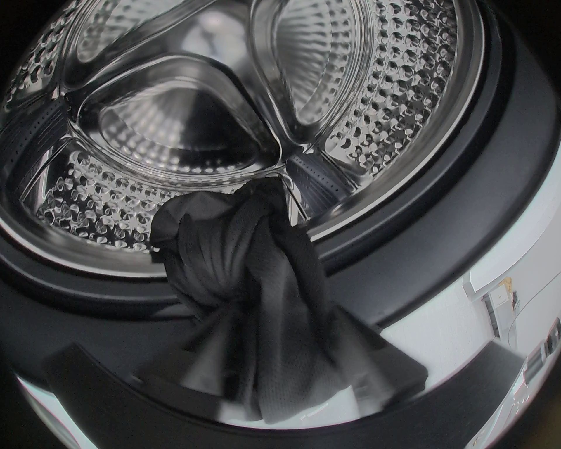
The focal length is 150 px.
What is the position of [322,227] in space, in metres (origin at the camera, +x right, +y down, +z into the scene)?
(0.031, 0.002, 0.115)

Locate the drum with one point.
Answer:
[174, 122]

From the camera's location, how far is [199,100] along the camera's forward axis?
0.510ft

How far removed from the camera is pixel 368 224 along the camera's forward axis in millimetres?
101

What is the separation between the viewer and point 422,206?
0.269ft

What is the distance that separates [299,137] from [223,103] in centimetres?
14.6

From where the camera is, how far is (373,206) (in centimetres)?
10.3

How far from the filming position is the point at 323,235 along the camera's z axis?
11.2cm

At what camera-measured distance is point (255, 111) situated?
202 mm

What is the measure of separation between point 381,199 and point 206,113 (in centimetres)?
24.2

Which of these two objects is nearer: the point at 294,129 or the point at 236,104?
the point at 236,104

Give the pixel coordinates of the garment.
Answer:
[251,275]

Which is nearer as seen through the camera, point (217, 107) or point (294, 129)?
point (217, 107)

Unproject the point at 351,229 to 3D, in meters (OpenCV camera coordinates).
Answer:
(0.051, 0.004, 0.106)

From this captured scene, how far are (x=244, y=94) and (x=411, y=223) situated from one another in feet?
0.811

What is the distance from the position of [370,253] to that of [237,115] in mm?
248

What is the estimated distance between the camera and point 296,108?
221 mm

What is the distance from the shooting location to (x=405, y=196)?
3.53 inches

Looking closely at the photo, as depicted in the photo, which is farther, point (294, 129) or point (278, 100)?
point (294, 129)
